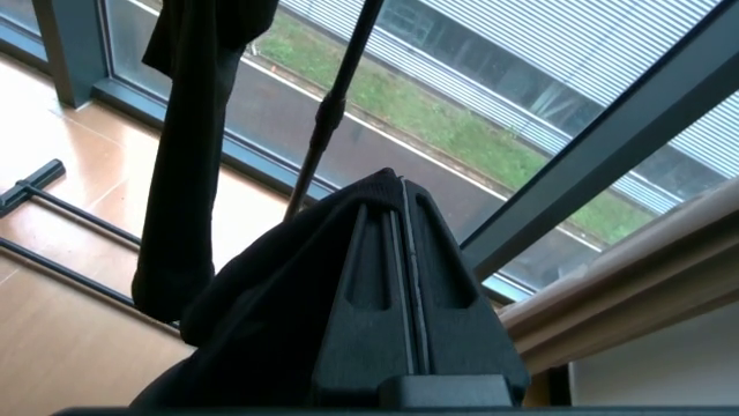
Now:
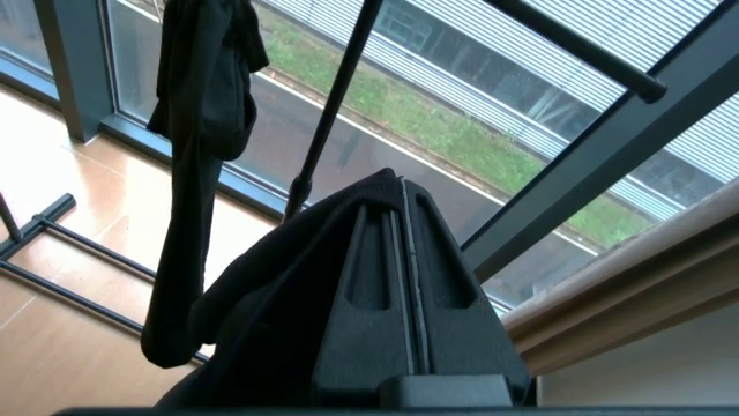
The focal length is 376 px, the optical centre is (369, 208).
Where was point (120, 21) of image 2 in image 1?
out of view
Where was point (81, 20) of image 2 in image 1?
out of view
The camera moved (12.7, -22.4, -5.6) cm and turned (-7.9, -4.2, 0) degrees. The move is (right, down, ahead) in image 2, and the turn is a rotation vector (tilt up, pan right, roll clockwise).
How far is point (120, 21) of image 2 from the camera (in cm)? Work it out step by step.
In image 1: out of view, so can't triangulate
Depth ≈ 117.1 cm
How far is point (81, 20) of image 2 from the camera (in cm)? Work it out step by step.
In image 1: out of view, so can't triangulate
Depth ≈ 110.2 cm
